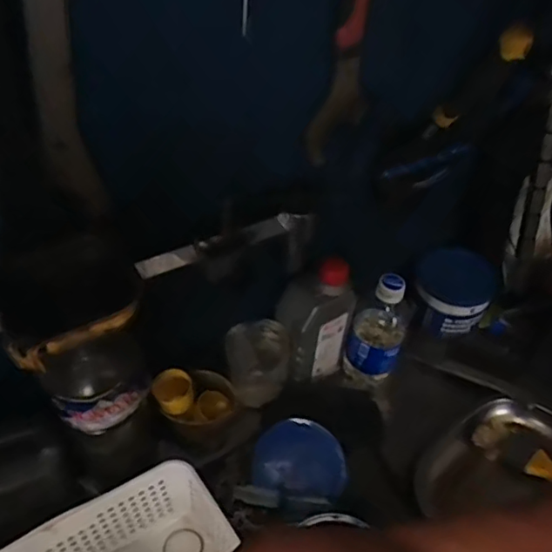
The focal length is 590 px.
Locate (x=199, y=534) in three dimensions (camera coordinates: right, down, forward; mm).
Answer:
(-74, 250, 567)

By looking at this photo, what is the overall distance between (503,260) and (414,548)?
540 mm

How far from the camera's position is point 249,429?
671 mm

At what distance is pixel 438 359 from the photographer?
0.753 meters

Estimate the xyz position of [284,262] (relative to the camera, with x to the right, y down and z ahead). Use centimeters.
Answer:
(0.8, -1.4, 60.2)

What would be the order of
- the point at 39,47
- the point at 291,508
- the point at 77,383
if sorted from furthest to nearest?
the point at 291,508
the point at 77,383
the point at 39,47

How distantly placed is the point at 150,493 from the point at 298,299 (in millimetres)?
242

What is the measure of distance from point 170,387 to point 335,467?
0.191 m

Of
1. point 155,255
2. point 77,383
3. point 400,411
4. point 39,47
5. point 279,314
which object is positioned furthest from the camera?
point 400,411

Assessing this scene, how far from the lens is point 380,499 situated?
610 mm

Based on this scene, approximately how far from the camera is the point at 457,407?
2.514ft

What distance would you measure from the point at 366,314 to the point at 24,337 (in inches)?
15.69

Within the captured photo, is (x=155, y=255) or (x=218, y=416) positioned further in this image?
(x=218, y=416)

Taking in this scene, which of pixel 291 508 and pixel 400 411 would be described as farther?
pixel 400 411

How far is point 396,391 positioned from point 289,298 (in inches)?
10.42

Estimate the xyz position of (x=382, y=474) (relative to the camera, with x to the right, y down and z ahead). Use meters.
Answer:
(0.116, 0.217, 0.640)

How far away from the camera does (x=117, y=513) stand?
534 millimetres

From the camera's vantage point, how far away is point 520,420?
685mm

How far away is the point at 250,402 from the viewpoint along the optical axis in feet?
2.288

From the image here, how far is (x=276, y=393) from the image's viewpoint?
0.689 meters

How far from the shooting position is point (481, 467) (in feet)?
2.155

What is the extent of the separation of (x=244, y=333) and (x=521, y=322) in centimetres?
36.0
